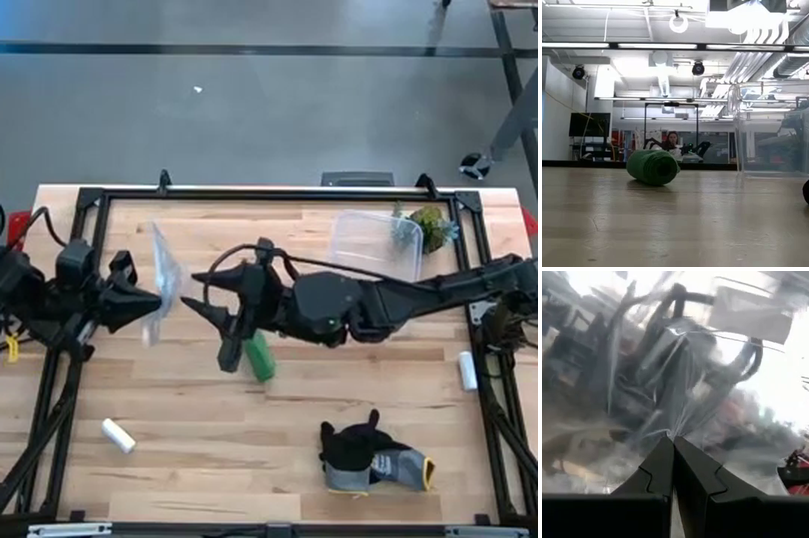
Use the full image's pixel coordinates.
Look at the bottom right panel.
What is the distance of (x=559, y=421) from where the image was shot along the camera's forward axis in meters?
0.183

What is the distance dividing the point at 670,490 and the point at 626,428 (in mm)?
130

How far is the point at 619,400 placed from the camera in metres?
0.187

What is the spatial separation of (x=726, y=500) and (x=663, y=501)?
2.5 cm

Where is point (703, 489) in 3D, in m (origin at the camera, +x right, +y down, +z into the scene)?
(0.007, 0.022, 0.064)

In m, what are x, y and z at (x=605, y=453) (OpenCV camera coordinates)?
(-0.055, 0.038, 0.184)

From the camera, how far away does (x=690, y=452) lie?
8.7 centimetres

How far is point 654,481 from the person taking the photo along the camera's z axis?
0.210 ft

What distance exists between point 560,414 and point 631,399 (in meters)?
0.058

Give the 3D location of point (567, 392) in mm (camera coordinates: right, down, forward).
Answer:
(-86, -10, 183)

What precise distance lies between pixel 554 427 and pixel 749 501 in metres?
0.177

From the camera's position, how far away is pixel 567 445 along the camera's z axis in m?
0.184

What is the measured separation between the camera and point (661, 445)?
3.66 inches

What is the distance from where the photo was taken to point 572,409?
18.5 cm

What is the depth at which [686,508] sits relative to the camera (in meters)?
0.081

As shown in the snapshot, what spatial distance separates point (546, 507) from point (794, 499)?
0.117ft

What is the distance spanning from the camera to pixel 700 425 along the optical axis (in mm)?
193

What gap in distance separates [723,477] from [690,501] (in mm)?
15
